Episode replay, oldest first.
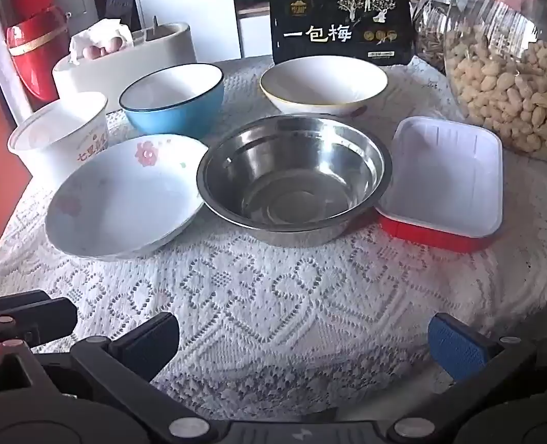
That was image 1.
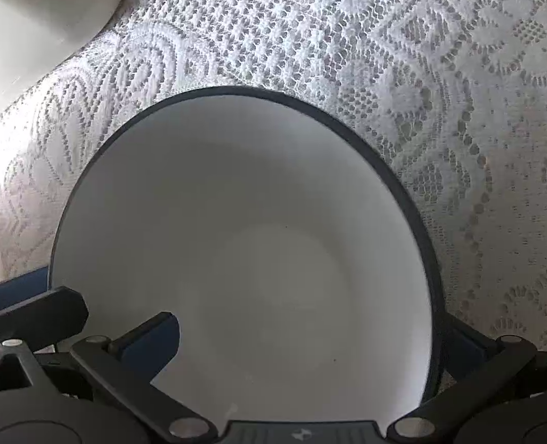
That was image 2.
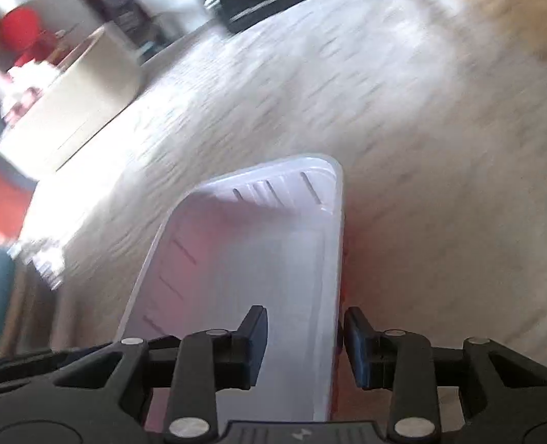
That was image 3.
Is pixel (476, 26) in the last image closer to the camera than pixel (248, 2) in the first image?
yes
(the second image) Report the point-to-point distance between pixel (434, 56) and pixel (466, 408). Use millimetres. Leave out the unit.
150
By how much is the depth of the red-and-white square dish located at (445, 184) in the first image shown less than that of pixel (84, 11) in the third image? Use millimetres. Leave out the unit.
959
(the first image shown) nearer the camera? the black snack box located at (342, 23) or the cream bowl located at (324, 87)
cream bowl
